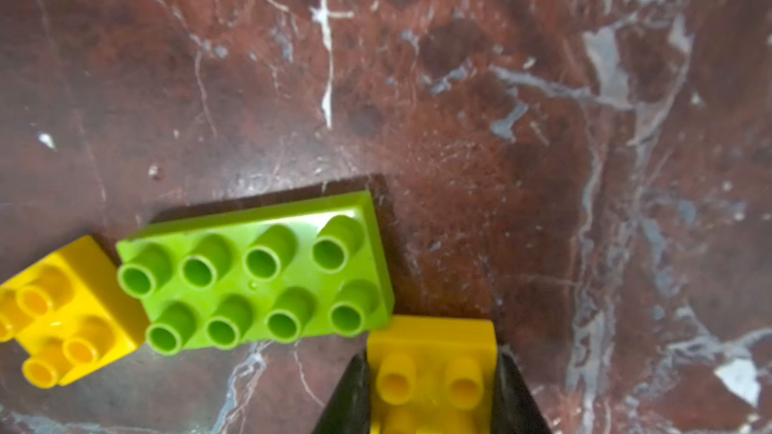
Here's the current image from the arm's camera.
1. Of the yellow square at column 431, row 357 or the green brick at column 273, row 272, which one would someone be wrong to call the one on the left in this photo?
the yellow square
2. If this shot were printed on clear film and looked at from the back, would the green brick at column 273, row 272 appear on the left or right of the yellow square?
right
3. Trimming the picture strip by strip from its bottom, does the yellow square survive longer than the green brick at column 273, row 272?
no
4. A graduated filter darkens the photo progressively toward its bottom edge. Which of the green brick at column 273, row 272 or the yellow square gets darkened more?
the yellow square
